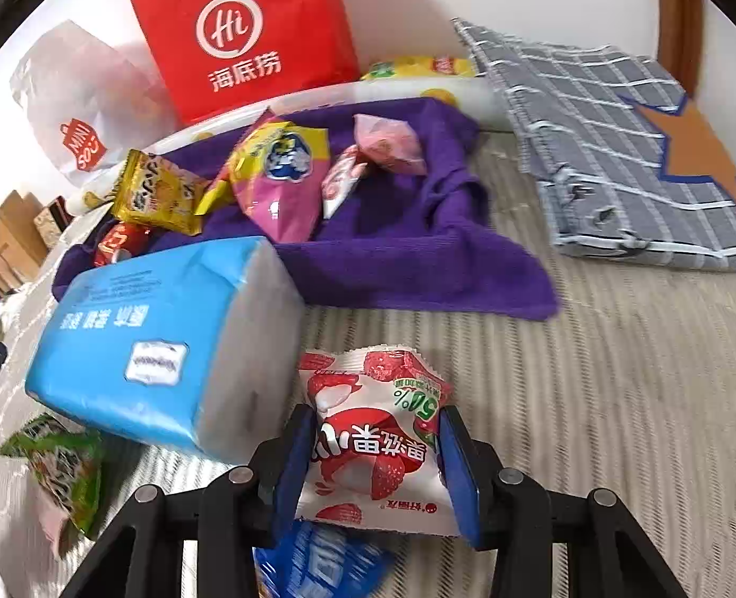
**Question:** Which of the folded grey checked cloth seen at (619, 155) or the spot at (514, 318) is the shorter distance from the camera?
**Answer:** The spot at (514, 318)

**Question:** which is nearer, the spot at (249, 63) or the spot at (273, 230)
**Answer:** The spot at (273, 230)

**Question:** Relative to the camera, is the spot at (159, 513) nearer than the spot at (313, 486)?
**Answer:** Yes

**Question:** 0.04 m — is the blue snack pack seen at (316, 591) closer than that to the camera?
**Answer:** No

